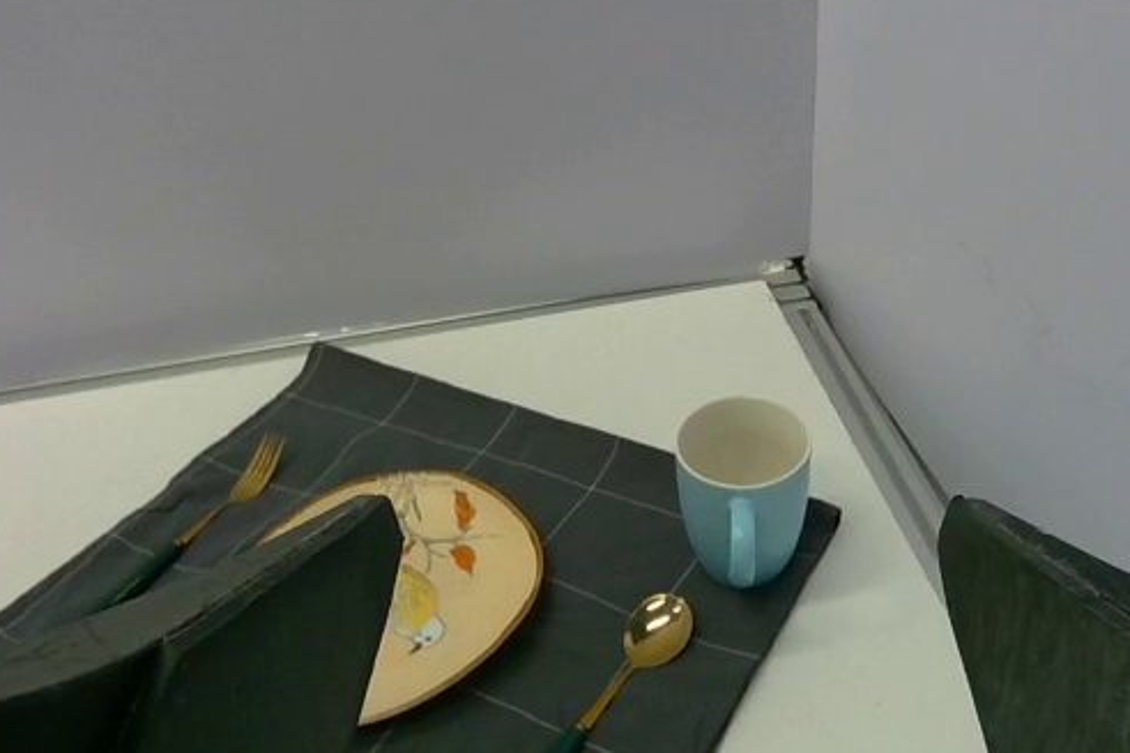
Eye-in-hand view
Does the photo show a mug? Answer yes or no.
Answer: yes
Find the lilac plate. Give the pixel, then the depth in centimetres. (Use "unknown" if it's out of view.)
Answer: unknown
